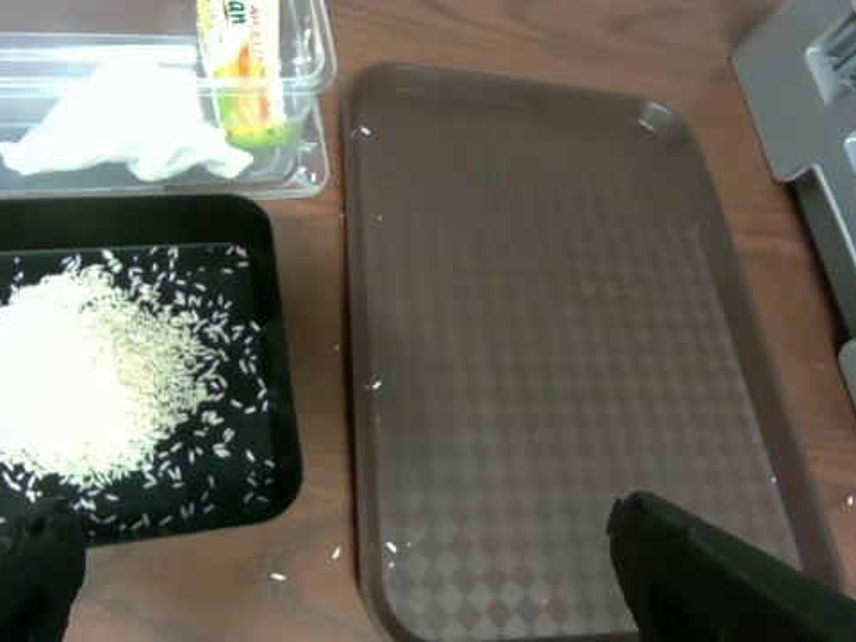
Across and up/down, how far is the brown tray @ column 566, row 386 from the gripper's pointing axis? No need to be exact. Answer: Right by 146 millimetres, then down by 131 millimetres
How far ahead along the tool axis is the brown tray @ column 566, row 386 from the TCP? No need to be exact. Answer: Approximately 250 millimetres
